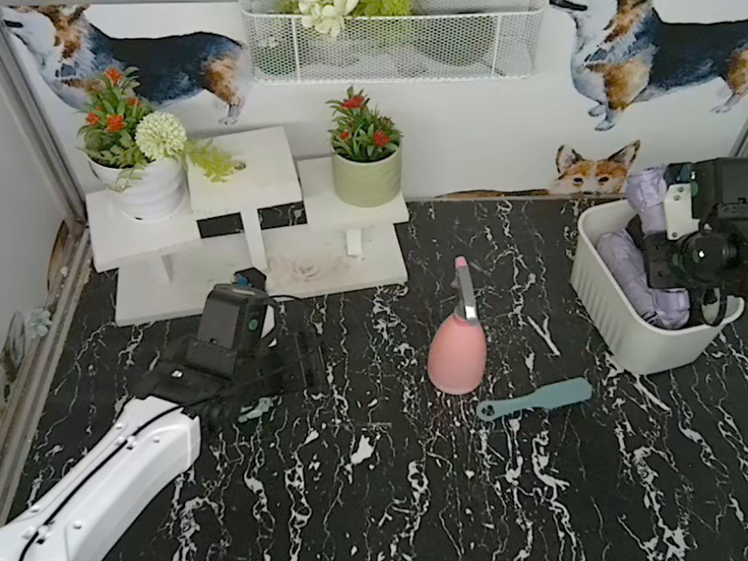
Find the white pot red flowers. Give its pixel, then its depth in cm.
(141, 157), 89.8 cm
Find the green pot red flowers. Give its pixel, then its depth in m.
(366, 146), 0.926 m
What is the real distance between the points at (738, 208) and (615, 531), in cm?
44.1
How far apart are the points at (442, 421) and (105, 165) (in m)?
0.579
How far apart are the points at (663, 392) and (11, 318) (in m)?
0.995
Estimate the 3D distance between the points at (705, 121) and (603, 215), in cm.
29.0
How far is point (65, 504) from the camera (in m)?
0.476
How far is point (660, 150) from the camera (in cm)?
122.3
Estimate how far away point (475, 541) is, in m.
0.860
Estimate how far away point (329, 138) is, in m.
0.964
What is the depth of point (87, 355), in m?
1.042
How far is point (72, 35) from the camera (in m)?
1.013
